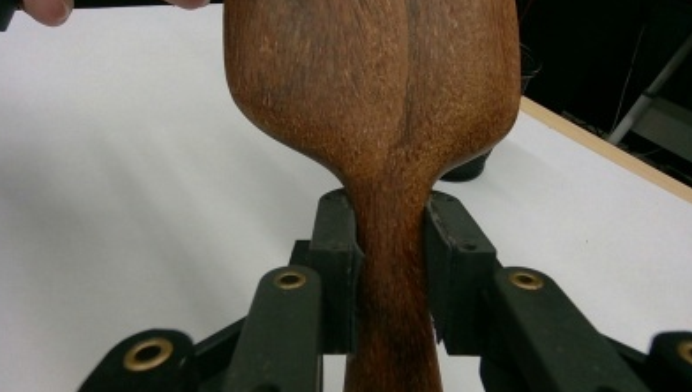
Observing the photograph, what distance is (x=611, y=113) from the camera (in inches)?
60.23

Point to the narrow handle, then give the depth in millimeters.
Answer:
(391,278), 84 millimeters

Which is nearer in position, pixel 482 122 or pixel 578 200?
pixel 482 122

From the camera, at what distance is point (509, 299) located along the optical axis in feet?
0.207

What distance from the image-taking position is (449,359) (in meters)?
0.196

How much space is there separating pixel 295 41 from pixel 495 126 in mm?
51

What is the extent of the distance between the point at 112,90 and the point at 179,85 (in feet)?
0.171

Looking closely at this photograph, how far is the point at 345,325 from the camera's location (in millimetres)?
72

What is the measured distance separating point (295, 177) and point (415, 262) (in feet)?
0.662

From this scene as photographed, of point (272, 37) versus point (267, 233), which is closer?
point (272, 37)

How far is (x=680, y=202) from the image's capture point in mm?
351

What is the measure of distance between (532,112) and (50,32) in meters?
0.524

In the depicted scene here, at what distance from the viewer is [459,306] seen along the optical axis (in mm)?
72

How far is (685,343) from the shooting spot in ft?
0.175

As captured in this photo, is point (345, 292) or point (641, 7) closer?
point (345, 292)

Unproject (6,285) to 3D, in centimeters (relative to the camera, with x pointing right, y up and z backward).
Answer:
(-16.1, -4.2, -18.4)

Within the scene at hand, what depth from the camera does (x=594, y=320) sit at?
0.230m

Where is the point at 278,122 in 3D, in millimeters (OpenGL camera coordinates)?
(-15, 17, -88)
